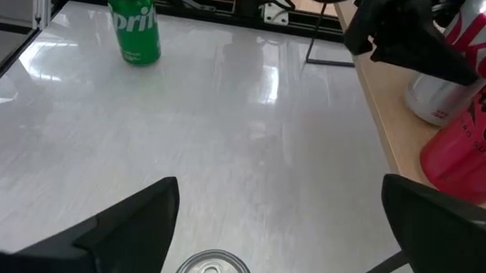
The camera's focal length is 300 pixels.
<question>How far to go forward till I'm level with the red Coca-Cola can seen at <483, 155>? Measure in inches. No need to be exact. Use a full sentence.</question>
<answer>Counting only the direction the gripper points, the red Coca-Cola can seen at <483, 155> is ahead of the jaw tips by 4 inches.</answer>
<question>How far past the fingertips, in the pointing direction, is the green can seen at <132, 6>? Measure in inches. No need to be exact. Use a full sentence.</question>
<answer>Ignoring sideways offset, the green can seen at <132, 6> is ahead of the fingertips along the gripper's axis by 15 inches.</answer>
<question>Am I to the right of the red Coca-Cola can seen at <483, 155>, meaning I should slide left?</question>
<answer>No.</answer>
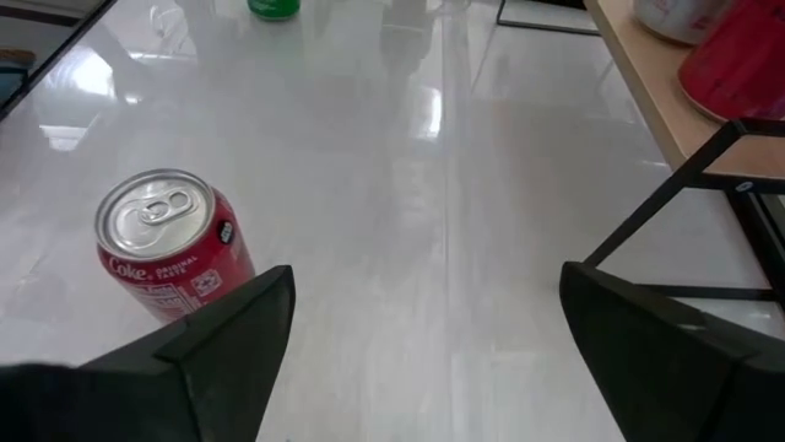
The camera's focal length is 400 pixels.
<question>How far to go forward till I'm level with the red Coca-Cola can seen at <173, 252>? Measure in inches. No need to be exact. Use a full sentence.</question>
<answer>Counting only the direction the gripper points, the red Coca-Cola can seen at <173, 252> is ahead of the jaw tips by 3 inches.</answer>
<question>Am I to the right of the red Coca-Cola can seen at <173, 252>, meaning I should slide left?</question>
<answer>Yes.</answer>
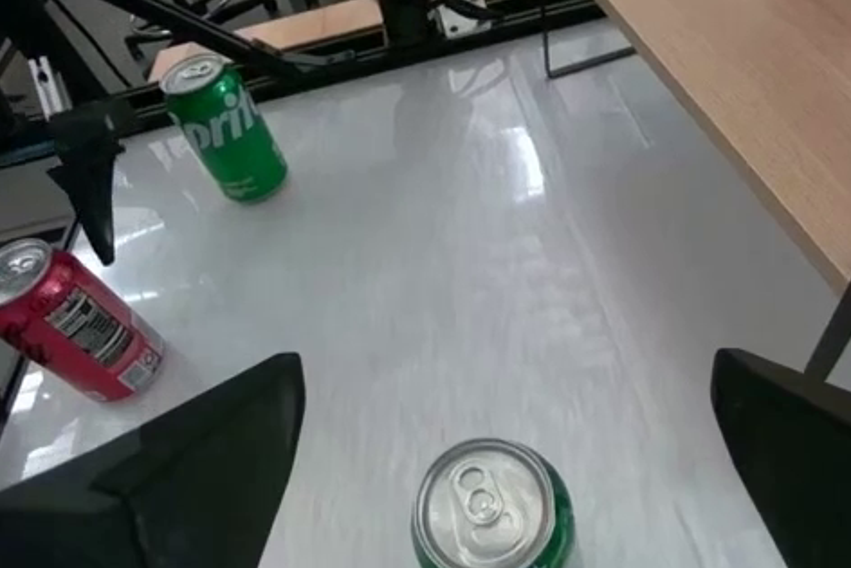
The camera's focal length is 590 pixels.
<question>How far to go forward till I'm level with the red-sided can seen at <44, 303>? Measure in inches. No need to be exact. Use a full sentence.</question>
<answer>Counting only the direction the gripper points, the red-sided can seen at <44, 303> is ahead of the jaw tips by 9 inches.</answer>
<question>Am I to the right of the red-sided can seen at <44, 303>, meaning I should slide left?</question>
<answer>Yes.</answer>
